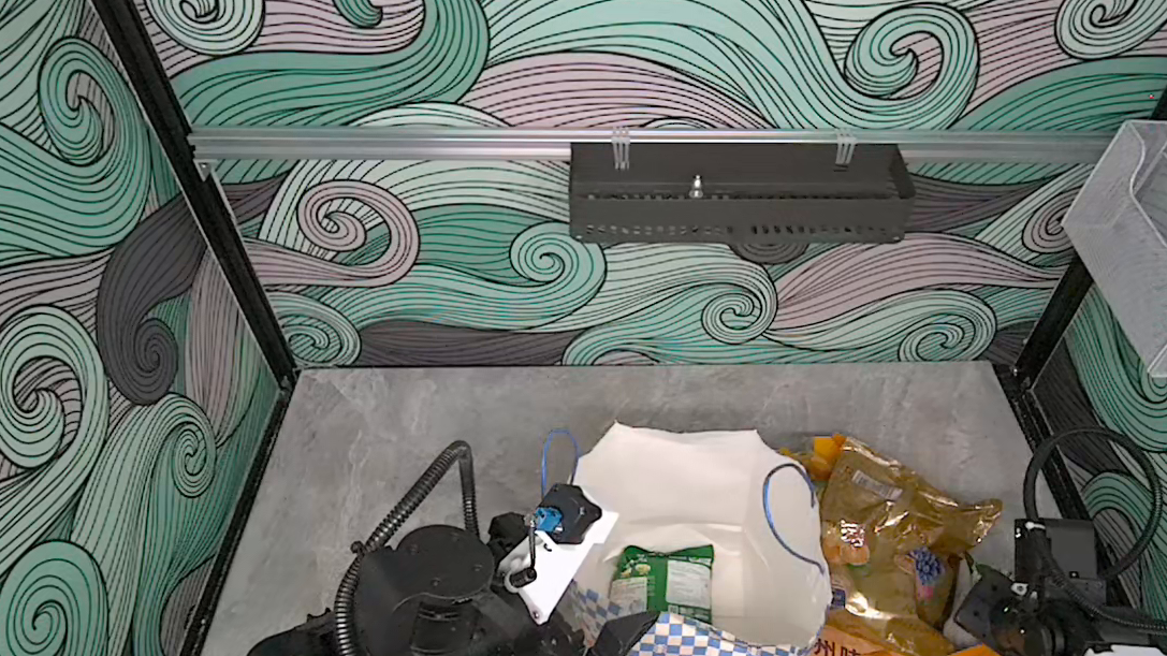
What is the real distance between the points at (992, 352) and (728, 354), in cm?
43.8
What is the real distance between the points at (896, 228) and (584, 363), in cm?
53.8
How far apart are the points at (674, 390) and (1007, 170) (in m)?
0.549
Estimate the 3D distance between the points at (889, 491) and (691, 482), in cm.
26.9
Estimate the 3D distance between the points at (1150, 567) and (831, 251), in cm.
59.3
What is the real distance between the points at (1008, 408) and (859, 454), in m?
0.354
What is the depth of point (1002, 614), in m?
0.738
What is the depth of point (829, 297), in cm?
120.1
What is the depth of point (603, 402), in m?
1.219
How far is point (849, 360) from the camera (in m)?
1.281
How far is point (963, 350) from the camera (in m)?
1.283
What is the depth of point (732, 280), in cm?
118.6
